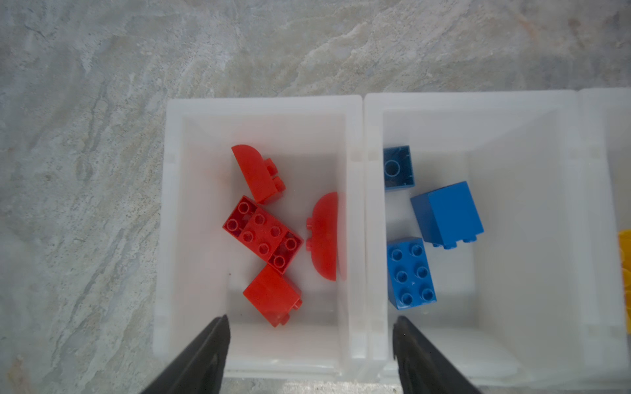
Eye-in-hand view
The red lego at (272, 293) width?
I'd estimate 3.8 cm.
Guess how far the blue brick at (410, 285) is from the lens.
Depth: 17.5 cm.
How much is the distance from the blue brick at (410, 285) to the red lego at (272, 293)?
It's about 11.2 cm.
